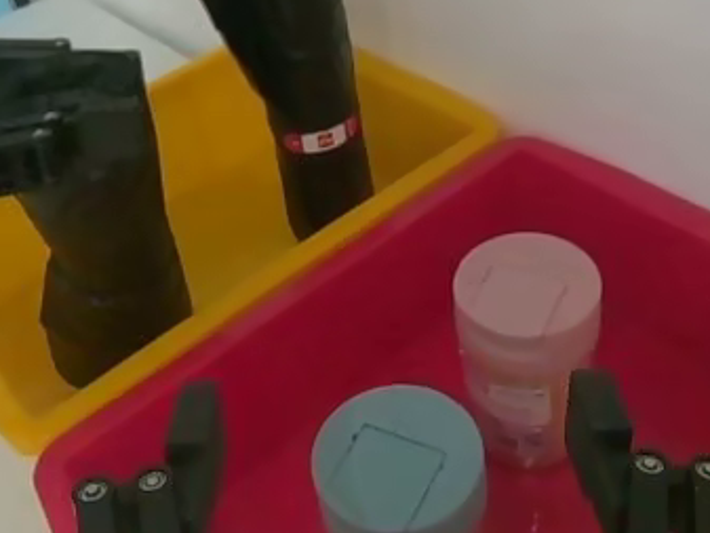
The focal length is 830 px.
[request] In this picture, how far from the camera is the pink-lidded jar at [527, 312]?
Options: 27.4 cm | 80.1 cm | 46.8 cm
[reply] 27.4 cm
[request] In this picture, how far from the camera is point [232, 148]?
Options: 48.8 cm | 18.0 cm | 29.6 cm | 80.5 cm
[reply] 48.8 cm
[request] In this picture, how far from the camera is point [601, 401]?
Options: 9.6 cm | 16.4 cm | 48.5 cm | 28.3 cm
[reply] 16.4 cm
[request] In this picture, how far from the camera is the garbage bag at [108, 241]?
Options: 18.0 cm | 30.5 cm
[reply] 30.5 cm
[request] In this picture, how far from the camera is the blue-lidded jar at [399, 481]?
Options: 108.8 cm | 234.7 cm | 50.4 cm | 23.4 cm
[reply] 23.4 cm
